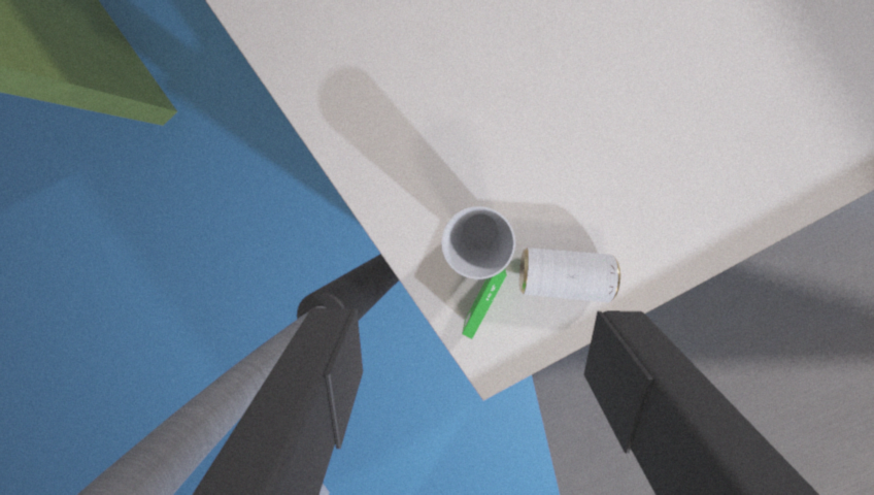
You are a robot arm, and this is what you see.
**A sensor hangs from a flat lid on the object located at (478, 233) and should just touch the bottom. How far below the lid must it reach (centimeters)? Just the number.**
12.2

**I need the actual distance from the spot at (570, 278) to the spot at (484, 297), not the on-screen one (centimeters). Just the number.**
11.5

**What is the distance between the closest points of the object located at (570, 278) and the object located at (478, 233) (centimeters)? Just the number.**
3.4

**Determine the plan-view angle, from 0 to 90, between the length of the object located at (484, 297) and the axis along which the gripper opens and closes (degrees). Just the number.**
65

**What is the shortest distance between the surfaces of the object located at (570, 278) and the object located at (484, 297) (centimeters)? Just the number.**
2.1

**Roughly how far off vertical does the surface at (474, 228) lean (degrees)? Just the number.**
90

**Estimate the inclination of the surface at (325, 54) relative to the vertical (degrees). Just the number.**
90

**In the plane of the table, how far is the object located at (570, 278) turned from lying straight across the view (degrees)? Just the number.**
3

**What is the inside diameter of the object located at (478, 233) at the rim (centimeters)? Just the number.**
8.0

